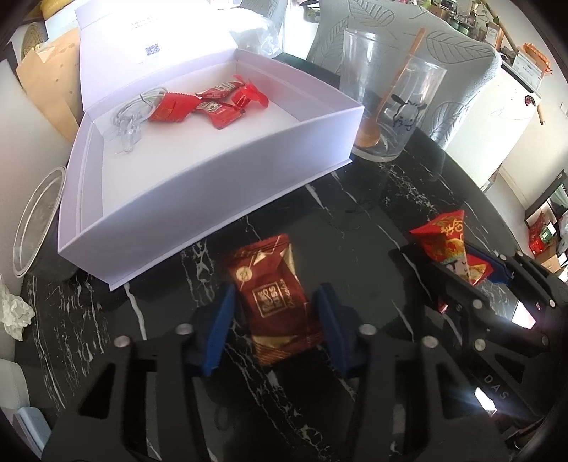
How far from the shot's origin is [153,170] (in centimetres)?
17.5

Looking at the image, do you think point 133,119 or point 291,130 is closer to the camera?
point 291,130

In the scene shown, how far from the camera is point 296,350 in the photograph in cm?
10.7

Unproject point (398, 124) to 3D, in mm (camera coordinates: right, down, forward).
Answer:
(95, -82, 137)

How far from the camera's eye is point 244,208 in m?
0.150

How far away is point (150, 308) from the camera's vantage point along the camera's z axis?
11.8 cm

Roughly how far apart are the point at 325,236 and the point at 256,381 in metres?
0.103

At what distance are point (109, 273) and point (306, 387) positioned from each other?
5.55 inches

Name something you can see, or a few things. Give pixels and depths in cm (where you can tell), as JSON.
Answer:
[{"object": "open white box", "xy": [213, 178], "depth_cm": 11.0}, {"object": "round tin", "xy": [36, 220]}, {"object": "dark red snack packet", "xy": [273, 295], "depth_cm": 11.8}]

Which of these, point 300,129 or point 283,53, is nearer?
point 300,129

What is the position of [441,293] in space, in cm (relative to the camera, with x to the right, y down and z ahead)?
(10.5, 4.1, 10.5)

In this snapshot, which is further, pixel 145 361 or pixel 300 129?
pixel 300 129

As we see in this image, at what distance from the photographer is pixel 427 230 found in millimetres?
119

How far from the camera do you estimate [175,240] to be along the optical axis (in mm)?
130

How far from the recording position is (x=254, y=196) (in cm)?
14.5

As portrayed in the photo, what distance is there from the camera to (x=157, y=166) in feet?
0.578

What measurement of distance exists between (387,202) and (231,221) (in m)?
0.124

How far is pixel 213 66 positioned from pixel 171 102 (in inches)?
4.15
